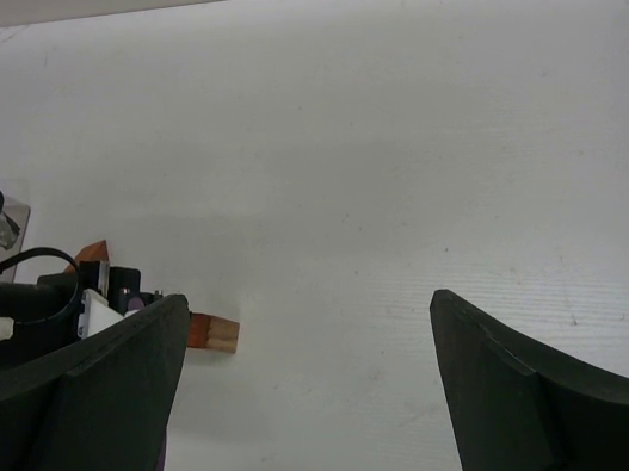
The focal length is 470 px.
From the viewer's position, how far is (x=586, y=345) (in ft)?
1.265

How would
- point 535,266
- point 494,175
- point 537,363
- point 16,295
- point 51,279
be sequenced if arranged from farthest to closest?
1. point 494,175
2. point 535,266
3. point 51,279
4. point 16,295
5. point 537,363

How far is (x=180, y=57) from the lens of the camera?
0.582 meters

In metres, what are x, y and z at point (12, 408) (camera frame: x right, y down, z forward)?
(-0.043, 0.025, 0.067)

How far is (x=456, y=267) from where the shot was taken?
43.0 centimetres

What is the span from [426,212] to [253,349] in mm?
212

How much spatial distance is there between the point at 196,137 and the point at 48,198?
0.644 ft

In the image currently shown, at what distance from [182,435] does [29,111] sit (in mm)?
460

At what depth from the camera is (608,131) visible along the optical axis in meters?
0.435

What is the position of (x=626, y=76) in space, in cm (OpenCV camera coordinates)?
(30.2, -15.4, 44.6)

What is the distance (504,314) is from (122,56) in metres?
0.545

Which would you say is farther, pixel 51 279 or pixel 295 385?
pixel 295 385

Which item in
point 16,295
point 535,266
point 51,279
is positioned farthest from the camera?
point 535,266

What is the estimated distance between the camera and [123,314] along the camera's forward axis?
0.293m

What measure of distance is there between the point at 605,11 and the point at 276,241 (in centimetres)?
41.0

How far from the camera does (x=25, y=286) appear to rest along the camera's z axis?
289mm

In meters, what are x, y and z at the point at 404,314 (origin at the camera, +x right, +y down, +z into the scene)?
(0.082, 0.072, 0.429)

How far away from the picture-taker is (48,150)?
588mm

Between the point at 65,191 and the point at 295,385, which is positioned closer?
the point at 295,385

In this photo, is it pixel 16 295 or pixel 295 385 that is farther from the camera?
pixel 295 385

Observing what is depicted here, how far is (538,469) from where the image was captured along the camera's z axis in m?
0.074

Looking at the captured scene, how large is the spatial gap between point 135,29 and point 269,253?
36.8cm

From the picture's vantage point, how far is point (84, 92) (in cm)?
60.3
